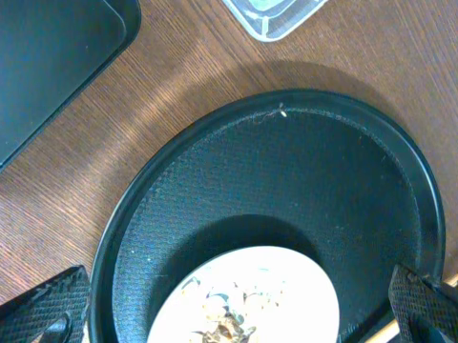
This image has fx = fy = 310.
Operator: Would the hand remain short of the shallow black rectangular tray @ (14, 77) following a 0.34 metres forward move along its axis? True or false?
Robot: False
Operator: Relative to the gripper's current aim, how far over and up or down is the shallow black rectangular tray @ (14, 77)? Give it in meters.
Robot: Left by 0.155 metres / up by 0.038 metres
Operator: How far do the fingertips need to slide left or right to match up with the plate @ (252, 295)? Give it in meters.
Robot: Right by 0.009 metres
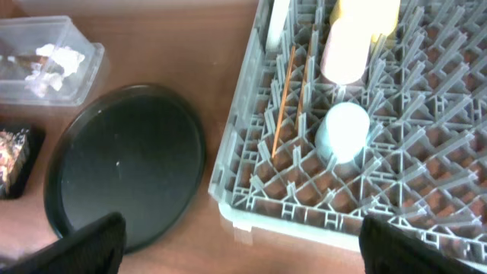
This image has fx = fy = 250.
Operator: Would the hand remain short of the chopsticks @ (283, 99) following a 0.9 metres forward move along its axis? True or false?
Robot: False
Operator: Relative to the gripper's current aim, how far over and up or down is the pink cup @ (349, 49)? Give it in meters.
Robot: Right by 0.159 metres / up by 0.037 metres
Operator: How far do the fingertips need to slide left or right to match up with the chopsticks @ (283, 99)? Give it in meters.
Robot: Right by 0.077 metres
